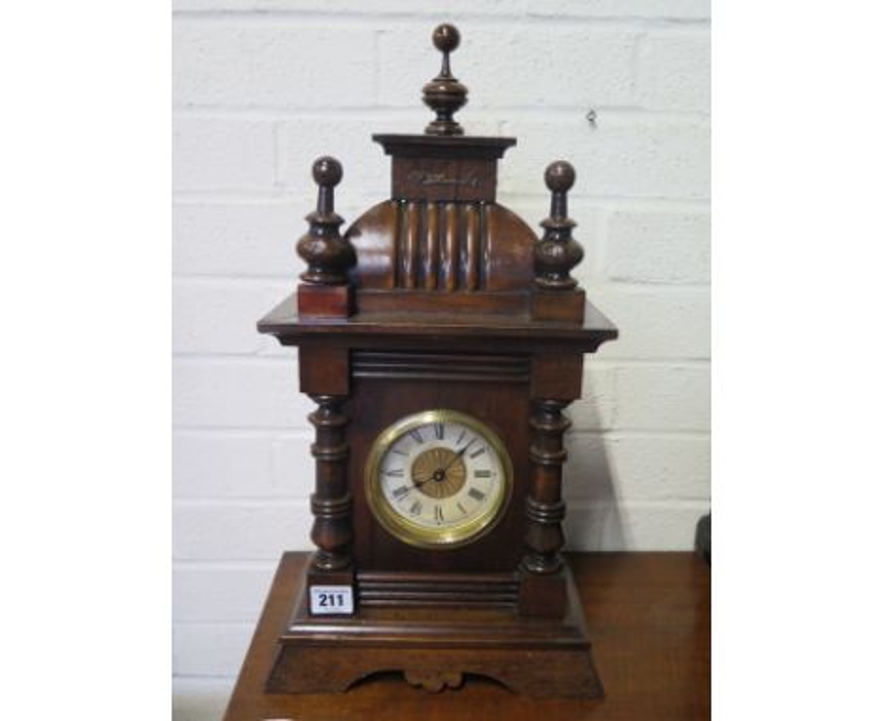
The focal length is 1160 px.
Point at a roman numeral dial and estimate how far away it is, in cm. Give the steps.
Position in the image: (438, 478)
Edge pixels: (366, 484), (510, 474)
Apparent size = √((510 - 366)² + (484 - 474)²) = 144 px
Actual size ≈ 12.6 cm
Distance from the camera = focal length × actual size / apparent size = 1160 × 12.6 / 144 = 101.5 cm
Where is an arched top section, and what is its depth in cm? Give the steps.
Position in the image: (442, 248)
Edge pixels: (351, 244), (533, 250)
Apparent size = √((533 - 351)² + (250 - 244)²) = 182 px
Actual size ≈ 15.5 cm
Distance from the camera = focal length × actual size / apparent size = 1160 × 15.5 / 182 = 98.8 cm
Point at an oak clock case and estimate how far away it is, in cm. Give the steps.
Position in the image: (440, 421)
Edge pixels: (434, 687), (446, 25)
Apparent size = √((446 - 434)² + (687 - 25)²) = 662 px
Actual size ≈ 57.5 cm
Distance from the camera = focal length × actual size / apparent size = 1160 × 57.5 / 662 = 100.8 cm
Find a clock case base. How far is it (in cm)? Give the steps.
Position in the image: (440, 648)
Edge pixels: (278, 648), (591, 652)
Apparent size = √((591 - 278)² + (652 - 648)²) = 313 px
Actual size ≈ 27.5 cm
Distance from the camera = focal length × actual size / apparent size = 1160 × 27.5 / 313 = 101.9 cm
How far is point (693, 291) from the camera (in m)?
1.27
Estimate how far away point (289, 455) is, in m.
1.32
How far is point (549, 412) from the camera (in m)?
0.99
